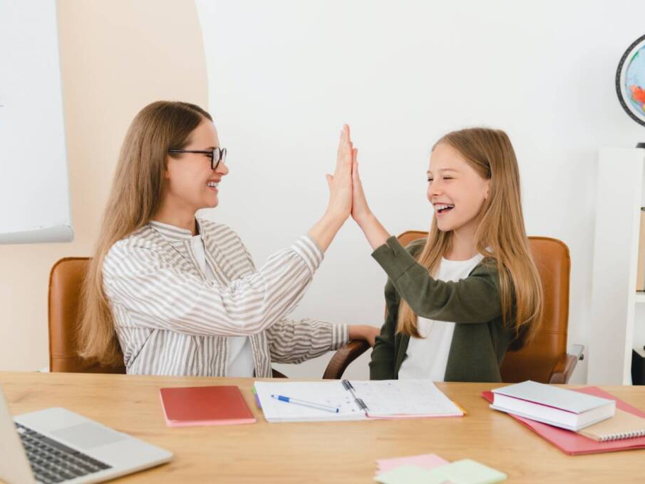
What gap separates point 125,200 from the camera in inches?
79.4

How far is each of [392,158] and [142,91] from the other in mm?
962

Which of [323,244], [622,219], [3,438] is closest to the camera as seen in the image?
[3,438]

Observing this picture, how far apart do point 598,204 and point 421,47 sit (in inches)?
34.1

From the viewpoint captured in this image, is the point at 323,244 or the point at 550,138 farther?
the point at 550,138

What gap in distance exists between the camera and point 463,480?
1175 mm

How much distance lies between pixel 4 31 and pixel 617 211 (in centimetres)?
220

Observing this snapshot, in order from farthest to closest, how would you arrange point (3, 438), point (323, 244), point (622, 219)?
point (622, 219), point (323, 244), point (3, 438)

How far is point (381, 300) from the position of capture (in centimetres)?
301

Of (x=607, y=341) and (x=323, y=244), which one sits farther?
(x=607, y=341)

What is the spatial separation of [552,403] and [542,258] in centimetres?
95

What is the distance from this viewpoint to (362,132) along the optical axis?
9.63 feet

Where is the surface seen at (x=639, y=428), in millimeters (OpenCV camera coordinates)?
(571, 335, 1394)

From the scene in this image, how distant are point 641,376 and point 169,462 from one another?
6.89 ft

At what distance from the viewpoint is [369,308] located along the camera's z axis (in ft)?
9.88

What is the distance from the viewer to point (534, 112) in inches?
115

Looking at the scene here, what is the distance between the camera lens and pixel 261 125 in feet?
9.61

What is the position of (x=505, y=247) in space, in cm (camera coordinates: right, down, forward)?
(48, 1, 203)

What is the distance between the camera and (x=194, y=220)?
2205 mm

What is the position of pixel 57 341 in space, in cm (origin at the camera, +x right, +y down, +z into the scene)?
(-69, 26, 203)

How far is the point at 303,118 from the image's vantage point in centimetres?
293

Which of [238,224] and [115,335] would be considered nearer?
[115,335]

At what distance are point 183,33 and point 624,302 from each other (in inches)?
73.9
